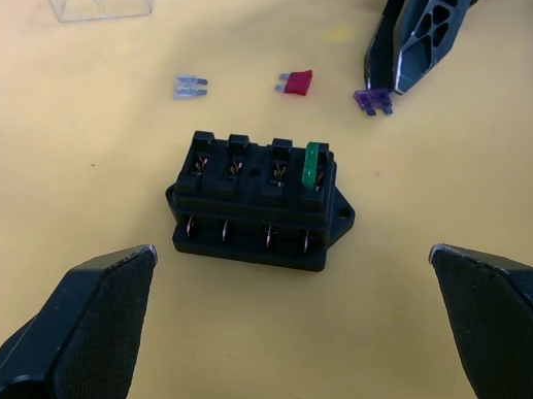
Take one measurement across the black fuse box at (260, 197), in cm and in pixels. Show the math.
Real size ≈ 4.9 cm
Edge pixels: (254, 262), (266, 145)
Apparent size = √((266 - 254)² + (262 - 145)²) = 118 px
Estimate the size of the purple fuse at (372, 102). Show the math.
Real size ≈ 1.7 cm
Edge pixels: (358, 103), (391, 101)
Apparent size = √((391 - 358)² + (103 - 101)²) = 33 px
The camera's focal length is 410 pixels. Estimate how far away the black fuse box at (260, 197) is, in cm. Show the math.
Distance from the camera = focal length · real size / apparent size = 410 · 4.9 / 118 = 17.0 cm
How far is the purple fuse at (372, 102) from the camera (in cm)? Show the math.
Distance from the camera = focal length · real size / apparent size = 410 · 1.7 / 33 = 21.1 cm
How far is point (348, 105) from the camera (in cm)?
22.6
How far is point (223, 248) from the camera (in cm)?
16.8
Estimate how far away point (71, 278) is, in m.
0.07
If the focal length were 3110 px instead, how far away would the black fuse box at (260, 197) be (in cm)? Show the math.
Distance from the camera = focal length · real size / apparent size = 3110 · 4.9 / 118 = 129.1 cm
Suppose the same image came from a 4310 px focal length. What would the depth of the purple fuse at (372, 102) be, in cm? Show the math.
Distance from the camera = focal length · real size / apparent size = 4310 · 1.7 / 33 = 222.0 cm
